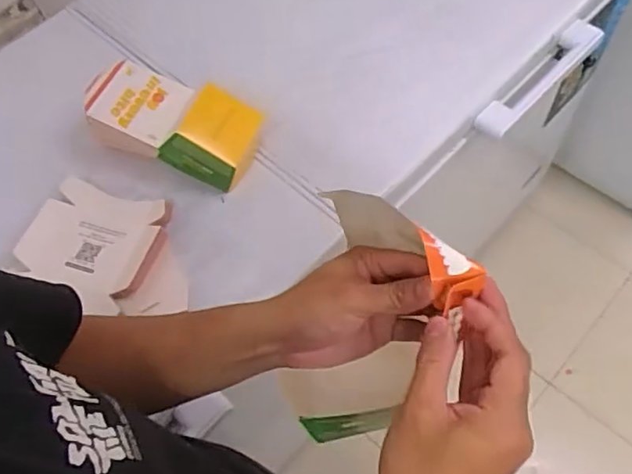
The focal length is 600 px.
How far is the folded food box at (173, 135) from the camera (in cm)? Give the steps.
Edges: (88, 87), (255, 154)
Real span: about 25.6 cm
Apparent span = sqrt((255 - 88)^2 + (154 - 87)^2) = 180 px
Depth = focal length * real span / apparent span = 600 * 25.6 / 180 = 85.3 cm
